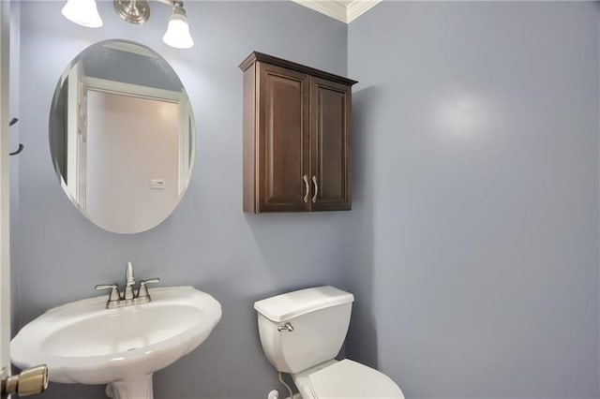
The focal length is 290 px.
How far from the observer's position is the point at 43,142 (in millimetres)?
1083

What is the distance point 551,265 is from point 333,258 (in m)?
1.06

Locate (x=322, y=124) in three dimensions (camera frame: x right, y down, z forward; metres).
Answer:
(0.12, -0.40, 1.56)

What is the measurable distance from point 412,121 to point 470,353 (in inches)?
44.1

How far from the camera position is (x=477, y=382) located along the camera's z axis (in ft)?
4.11

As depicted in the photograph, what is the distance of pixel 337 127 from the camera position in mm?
1619

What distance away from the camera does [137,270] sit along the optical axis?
4.07ft

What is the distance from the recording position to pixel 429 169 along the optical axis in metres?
1.43

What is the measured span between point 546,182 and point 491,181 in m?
0.18

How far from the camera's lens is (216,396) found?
55.9 inches

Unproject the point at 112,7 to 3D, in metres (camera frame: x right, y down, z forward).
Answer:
(-0.77, -0.79, 1.19)

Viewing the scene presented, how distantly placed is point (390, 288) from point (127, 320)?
1267 millimetres

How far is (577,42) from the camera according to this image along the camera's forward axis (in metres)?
1.02

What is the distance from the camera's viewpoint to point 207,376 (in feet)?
4.58

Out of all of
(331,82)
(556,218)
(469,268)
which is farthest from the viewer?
(331,82)

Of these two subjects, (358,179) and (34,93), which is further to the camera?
(358,179)

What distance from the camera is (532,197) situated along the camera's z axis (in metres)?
1.10

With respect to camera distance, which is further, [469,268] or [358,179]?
[358,179]

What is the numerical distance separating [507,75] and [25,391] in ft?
5.42

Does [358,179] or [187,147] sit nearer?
[187,147]

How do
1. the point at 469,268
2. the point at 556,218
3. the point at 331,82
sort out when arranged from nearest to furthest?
the point at 556,218 < the point at 469,268 < the point at 331,82

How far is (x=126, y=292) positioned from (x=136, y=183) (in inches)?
17.9

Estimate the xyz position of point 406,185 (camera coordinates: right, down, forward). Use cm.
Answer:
(56, -7, 153)
